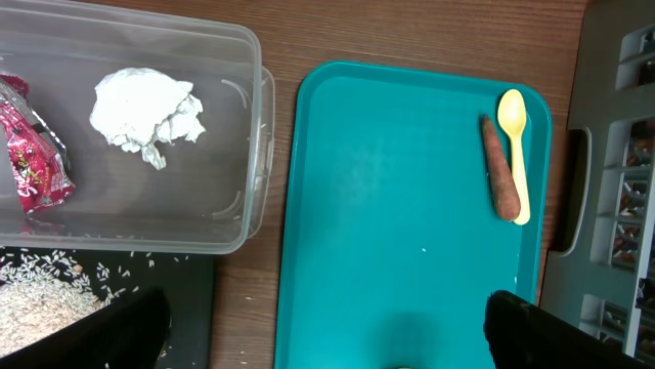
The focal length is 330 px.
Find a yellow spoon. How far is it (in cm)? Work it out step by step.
Pixel: (513, 119)
Edges: (509, 90), (523, 224)
Size in pixels = √((523 − 509)² + (224 − 90)²) = 135 px
Actual size ≈ 15.9 cm
Distance from the camera = focal length × actual size ÷ size in pixels = 330 × 15.9 ÷ 135 = 38.9 cm
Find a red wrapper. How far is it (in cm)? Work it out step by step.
Pixel: (44, 185)
Edges: (18, 78), (50, 206)
Size in pixels = √((50 − 18)² + (206 − 78)²) = 132 px
Actual size ≈ 13.4 cm
Distance from the camera = focal length × actual size ÷ size in pixels = 330 × 13.4 ÷ 132 = 33.5 cm
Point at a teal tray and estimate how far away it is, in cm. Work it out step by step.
Pixel: (401, 252)
Edges: (287, 212), (540, 235)
Size in pixels = √((540 − 287)² + (235 − 212)²) = 254 px
Actual size ≈ 30.2 cm
Distance from the camera = focal length × actual size ÷ size in pixels = 330 × 30.2 ÷ 254 = 39.2 cm
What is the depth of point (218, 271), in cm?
36.7
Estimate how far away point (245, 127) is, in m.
0.365
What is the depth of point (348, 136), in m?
0.377
